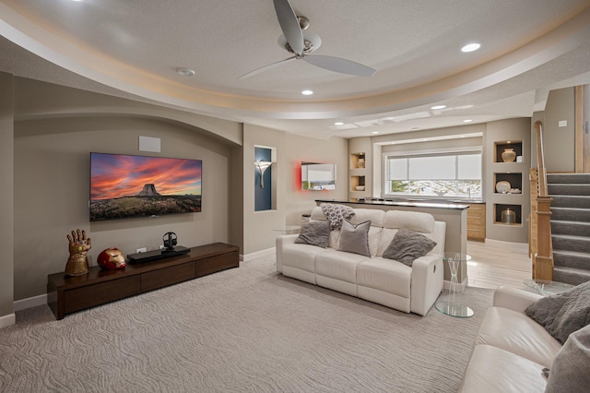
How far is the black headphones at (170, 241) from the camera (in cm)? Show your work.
Edge pixels: (169, 231), (169, 250)
Real size ≈ 27.9 cm
Size in the image = 250 − 231 = 19 px
Focal length ≈ 280 px
Depth = focal length × real size ÷ size in the image = 280 × 27.9 ÷ 19 = 411.2 cm
